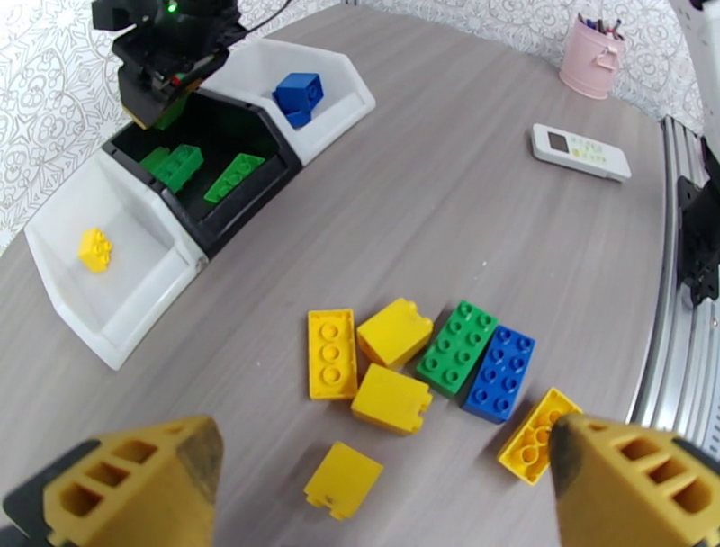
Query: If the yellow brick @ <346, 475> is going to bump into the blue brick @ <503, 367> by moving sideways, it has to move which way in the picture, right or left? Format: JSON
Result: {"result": "right"}
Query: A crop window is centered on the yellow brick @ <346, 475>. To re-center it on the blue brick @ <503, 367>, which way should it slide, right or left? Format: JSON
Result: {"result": "right"}
